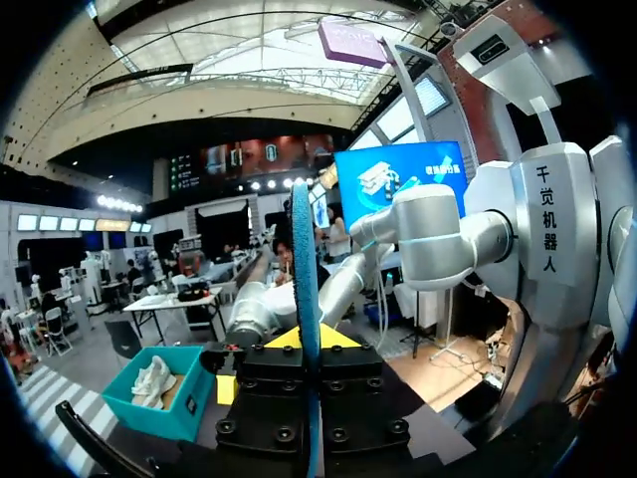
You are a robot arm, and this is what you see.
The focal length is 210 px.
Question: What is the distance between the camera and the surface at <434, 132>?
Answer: 2.15 m.

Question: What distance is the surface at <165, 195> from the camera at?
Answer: 4.84 m.

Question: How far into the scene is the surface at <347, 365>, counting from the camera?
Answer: 0.07 m.

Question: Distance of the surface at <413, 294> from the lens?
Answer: 1.89 m.

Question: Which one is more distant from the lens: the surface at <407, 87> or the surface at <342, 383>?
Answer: The surface at <407, 87>.

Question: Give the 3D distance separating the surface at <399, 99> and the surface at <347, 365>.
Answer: 3.74 m.

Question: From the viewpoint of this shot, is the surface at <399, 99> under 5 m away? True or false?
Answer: True.

